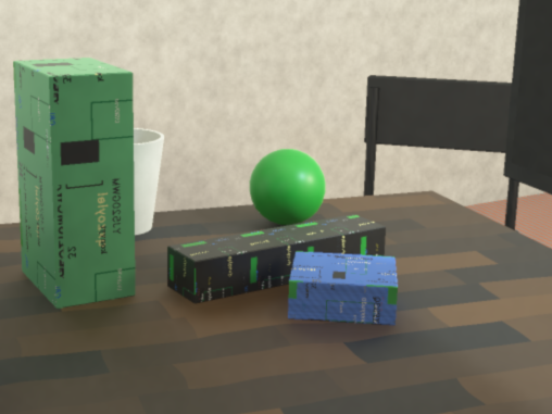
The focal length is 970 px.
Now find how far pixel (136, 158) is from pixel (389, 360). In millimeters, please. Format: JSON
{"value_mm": 332}
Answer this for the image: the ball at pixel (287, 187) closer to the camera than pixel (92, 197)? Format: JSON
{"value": false}
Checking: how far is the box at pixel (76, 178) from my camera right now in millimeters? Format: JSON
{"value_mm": 698}
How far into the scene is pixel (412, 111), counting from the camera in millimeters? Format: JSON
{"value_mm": 2563}
